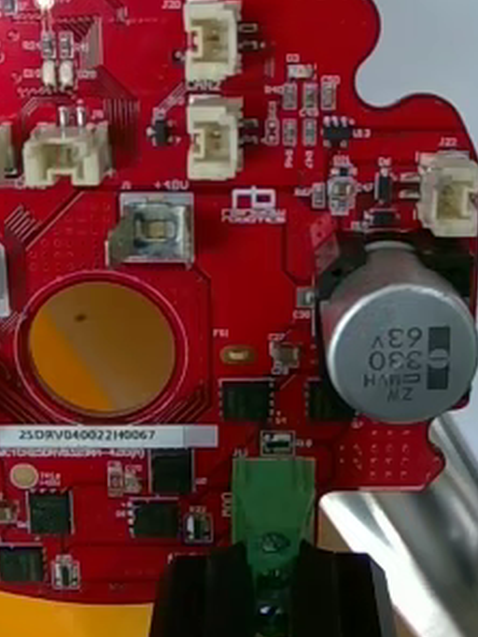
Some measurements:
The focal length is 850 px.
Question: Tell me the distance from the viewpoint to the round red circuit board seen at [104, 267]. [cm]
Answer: 10.9 cm.

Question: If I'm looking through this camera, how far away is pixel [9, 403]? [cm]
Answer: I'd say 11.6 cm.

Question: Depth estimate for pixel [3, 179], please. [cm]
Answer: Maybe 10.4 cm.

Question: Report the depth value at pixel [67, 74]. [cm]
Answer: The camera is 9.9 cm from pixel [67, 74].

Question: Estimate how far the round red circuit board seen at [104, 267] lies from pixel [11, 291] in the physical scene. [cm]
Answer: Around 1.2 cm.

